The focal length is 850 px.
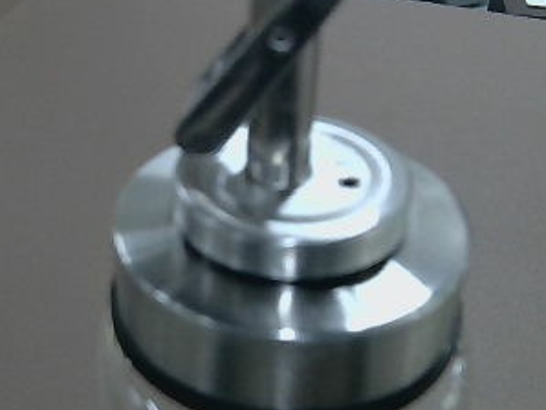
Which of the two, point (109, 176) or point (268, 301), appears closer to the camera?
point (268, 301)

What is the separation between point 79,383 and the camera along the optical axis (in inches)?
11.81

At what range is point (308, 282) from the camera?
10.7cm

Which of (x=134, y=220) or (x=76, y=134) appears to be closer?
(x=134, y=220)

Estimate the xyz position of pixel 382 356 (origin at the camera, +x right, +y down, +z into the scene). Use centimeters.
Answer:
(1.3, 1.9, 10.6)

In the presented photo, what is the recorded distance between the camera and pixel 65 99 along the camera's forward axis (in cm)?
45.7

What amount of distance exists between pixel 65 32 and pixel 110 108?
0.324ft

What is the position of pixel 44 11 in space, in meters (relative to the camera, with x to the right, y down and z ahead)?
(-0.147, -0.124, 0.540)

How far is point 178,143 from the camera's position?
0.367ft

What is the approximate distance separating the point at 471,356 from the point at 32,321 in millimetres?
169

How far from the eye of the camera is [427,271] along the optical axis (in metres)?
0.112

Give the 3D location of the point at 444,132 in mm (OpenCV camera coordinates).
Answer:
(88, -37, 449)

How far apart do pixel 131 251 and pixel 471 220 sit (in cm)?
29.9

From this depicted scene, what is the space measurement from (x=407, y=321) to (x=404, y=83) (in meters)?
0.395

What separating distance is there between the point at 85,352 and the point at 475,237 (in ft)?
0.587

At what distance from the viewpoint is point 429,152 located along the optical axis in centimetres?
43.3

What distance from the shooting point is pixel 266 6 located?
10.3cm

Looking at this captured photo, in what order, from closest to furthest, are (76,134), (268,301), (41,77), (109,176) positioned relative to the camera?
(268,301) → (109,176) → (76,134) → (41,77)

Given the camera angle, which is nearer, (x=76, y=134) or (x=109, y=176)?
(x=109, y=176)

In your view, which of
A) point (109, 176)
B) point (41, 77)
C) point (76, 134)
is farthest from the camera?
point (41, 77)

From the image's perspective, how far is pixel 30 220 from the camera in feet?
1.221

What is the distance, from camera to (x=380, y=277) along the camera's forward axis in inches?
4.32
